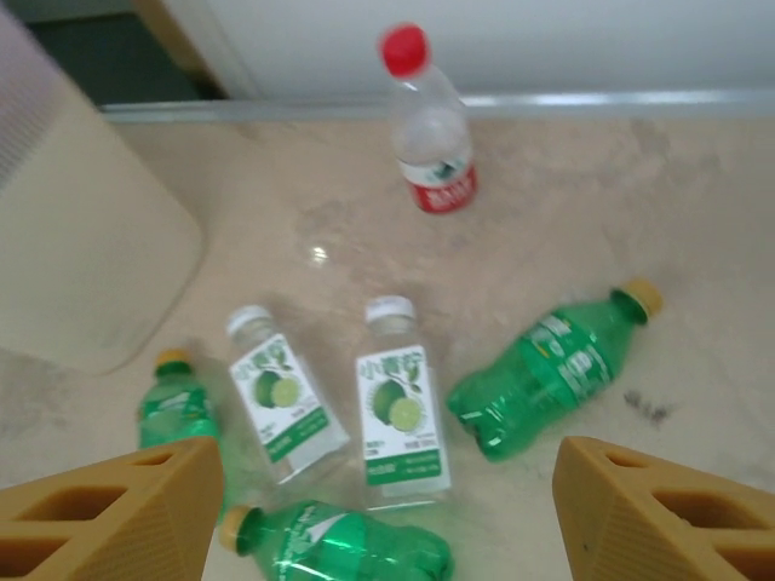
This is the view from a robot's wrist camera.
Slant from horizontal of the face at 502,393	14 degrees
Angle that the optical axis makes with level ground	57 degrees
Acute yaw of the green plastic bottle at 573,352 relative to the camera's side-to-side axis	31 degrees
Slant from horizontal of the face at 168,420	16 degrees
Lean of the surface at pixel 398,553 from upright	72 degrees
